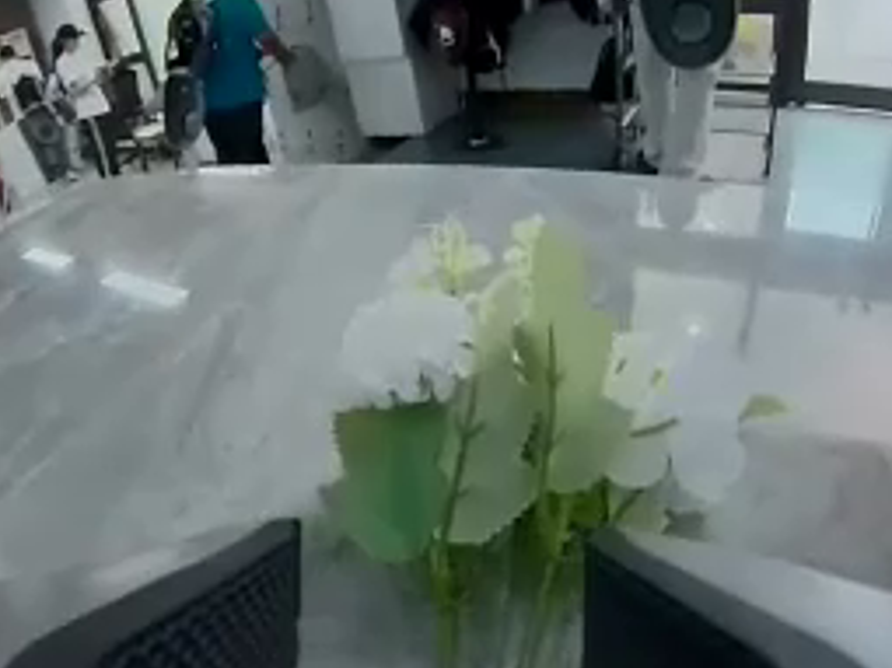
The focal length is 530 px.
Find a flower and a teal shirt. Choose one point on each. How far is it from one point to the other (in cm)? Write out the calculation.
Flower: pixel (407, 347), depth ≈ 15.2 cm
Teal shirt: pixel (222, 89), depth ≈ 249.1 cm
Gap in the image plane ≈ 148.5 cm
Depth gap = 249.1 - 15.2 = 233.9 cm
Total distance = √(gap in the image plane² + depth gap²) = √(148.5² + 233.9²) = 277.1 cm
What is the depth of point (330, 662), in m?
0.156
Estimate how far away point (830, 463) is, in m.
0.185
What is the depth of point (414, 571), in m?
0.182
